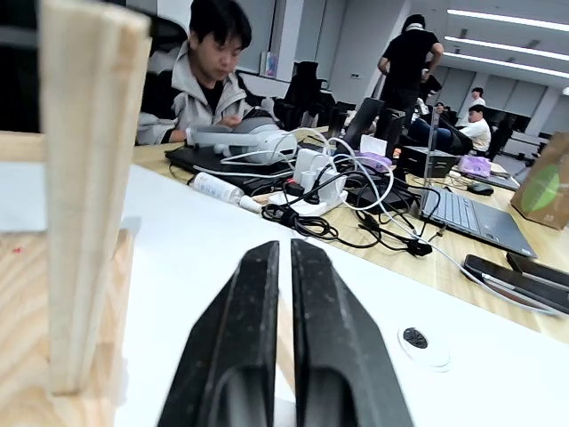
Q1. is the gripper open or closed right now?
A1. it looks closed or almost closed, with the two dark fingers right next to each other.

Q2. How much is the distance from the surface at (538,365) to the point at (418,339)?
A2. About 14.5 centimetres apart.

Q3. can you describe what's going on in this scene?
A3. it's a bright office with a long table covered in tangled cables, a laptop, a white bottle and other bits and pieces. a few people are around in the background, some sitting and one standing. a wooden structure is close by on the left, and dark gripper fingers reach in from the bottom.

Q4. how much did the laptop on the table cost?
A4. i can't tell the laptop's price from a photo.

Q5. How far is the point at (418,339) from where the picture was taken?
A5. Roughly 30.5 centimetres from the viewpoint.

